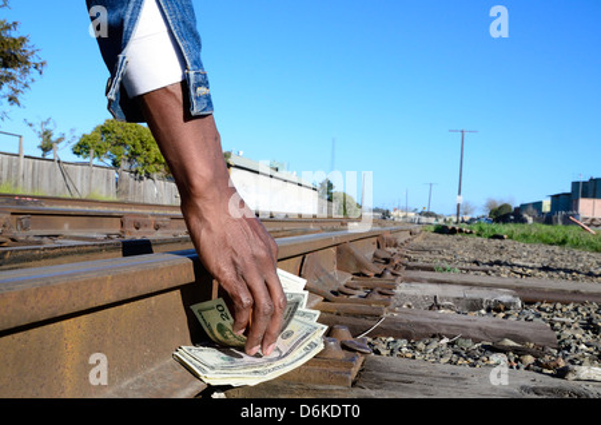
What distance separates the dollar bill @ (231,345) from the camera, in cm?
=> Somewhere near 76.1 centimeters.
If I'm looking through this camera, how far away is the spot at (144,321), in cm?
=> 74.1 centimeters.
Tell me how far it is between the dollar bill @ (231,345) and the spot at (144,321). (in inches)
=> My estimate is 3.6 inches.
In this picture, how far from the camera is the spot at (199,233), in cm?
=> The depth is 73.4 centimeters.
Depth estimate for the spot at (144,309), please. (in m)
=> The spot at (144,309) sits about 0.741 meters away.
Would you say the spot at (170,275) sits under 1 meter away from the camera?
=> Yes
